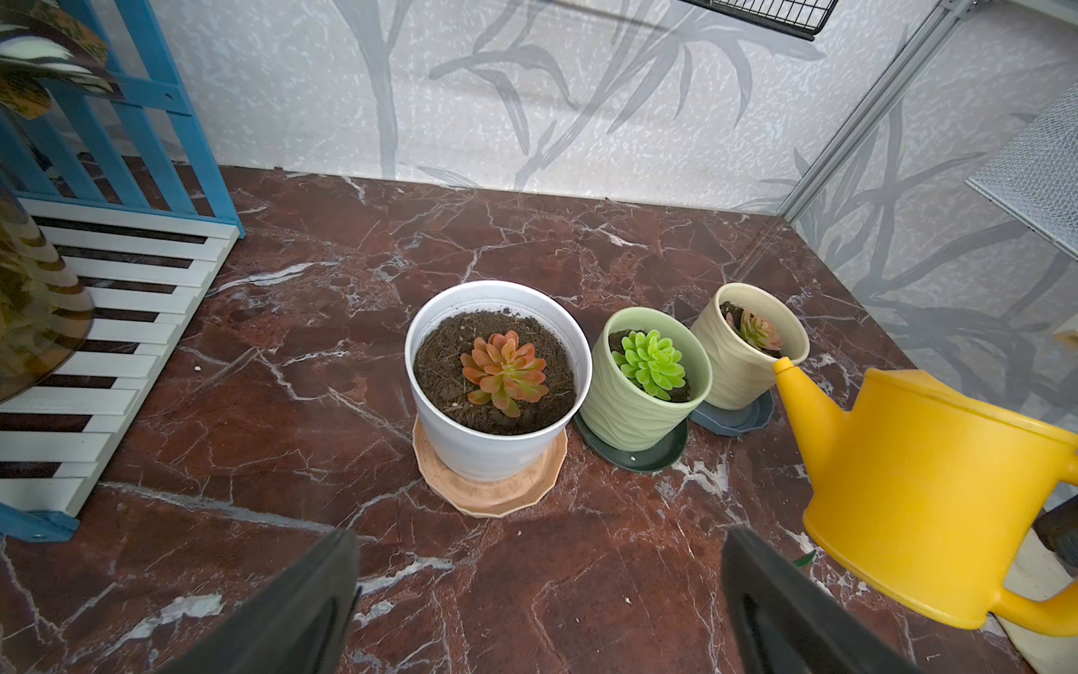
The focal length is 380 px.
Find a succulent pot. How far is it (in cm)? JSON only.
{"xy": [626, 417], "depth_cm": 32.6}
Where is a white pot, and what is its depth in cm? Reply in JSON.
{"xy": [484, 457], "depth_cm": 24.3}
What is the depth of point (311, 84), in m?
0.465
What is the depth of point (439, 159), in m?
0.572
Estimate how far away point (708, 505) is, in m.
0.364
